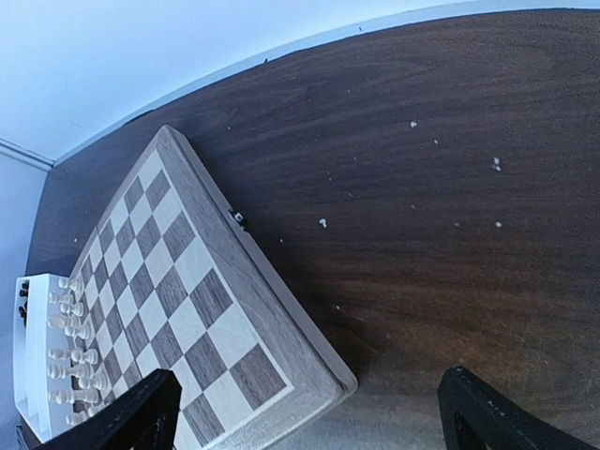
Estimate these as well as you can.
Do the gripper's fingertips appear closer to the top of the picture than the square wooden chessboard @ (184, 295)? No.
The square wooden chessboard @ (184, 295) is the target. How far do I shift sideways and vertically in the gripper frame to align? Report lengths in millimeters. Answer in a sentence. Aligning the claw with the square wooden chessboard @ (184, 295) in the end effector's frame takes 88 mm to the left and 46 mm down.
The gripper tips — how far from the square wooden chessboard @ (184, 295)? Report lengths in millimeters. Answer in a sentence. The gap between the jaw tips and the square wooden chessboard @ (184, 295) is about 149 mm.
